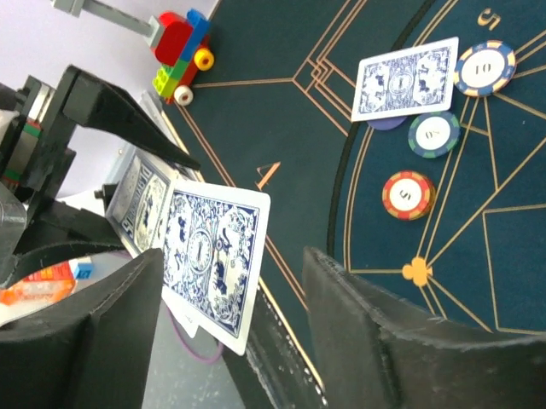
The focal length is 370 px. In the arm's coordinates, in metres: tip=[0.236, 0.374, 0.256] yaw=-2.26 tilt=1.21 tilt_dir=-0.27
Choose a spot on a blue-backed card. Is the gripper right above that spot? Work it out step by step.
Blue-backed card: pixel (141, 199)
Going straight down, the gripper lands at: (437, 281)
Offset right in the picture ≈ -0.095 m
Offset up in the picture ≈ 0.050 m
Picture right, in the arm's axes = (cos(yaw), sin(yaw)) = (cos(-2.26), sin(-2.26)) = (-0.636, -0.772)
Picture up, in the arm's axes = (-sin(yaw), cos(yaw)) = (0.772, -0.636)
Move = offset right × picture right + offset up × picture up = -0.095 × (-0.636, -0.772) + 0.050 × (0.772, -0.636) = (0.099, 0.042) m
New position = tip + move = (0.236, 0.374) + (0.099, 0.042) = (0.335, 0.416) m
Length of the move = √(0.099² + 0.042²) = 0.108 m
Lined up (within 0.02 m)? 0.108 ≥ 0.02, so no
